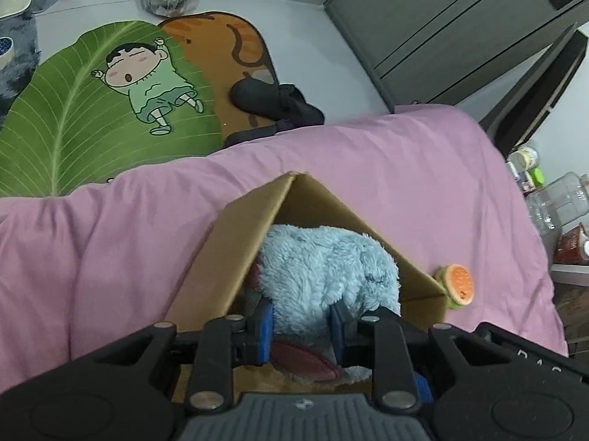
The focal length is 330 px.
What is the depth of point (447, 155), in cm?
46.0
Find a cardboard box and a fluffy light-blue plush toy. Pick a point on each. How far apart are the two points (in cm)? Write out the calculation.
Cardboard box: pixel (224, 269), depth ≈ 15.3 cm
Fluffy light-blue plush toy: pixel (307, 269), depth ≈ 14.2 cm
Difference in the image plane ≈ 4.0 cm
Depth difference = 15.3 − 14.2 = 1.1 cm
Straight-line distance = √(difference in the image plane² + depth difference²) = √(4.0² + 1.1²) = 4.1 cm
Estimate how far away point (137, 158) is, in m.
0.665
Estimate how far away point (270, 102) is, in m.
0.861
